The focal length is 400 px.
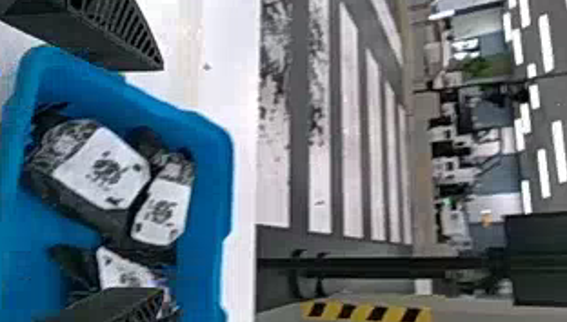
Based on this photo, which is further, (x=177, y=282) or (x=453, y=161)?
(x=453, y=161)

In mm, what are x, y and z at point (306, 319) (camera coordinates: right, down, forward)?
(139, 963, 2357)

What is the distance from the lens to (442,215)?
8.659m

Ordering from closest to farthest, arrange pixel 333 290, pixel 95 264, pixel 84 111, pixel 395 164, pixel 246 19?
pixel 95 264 < pixel 84 111 < pixel 246 19 < pixel 333 290 < pixel 395 164

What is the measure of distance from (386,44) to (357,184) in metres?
2.826

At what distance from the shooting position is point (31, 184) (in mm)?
319

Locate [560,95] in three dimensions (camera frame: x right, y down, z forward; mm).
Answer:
(5267, -1248, 7210)

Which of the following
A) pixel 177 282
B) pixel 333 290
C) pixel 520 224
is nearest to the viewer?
pixel 177 282

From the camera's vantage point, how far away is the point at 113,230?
1.172 feet

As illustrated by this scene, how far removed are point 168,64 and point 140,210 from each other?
19.8 cm

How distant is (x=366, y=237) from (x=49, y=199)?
12.208ft

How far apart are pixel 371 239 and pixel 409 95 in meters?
3.655

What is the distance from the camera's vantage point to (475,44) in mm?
9385

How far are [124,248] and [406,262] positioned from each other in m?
1.312

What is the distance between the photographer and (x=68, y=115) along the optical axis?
37.1 cm

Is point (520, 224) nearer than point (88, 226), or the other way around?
point (88, 226)

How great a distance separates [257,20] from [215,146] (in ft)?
1.123

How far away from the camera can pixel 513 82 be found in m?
6.118

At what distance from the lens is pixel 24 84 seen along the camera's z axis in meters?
0.271

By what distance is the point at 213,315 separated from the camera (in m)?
0.417

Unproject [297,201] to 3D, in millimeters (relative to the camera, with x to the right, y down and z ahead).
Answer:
(90, 258, 2530)

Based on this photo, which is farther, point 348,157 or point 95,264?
point 348,157

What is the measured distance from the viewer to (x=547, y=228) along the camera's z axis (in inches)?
53.72
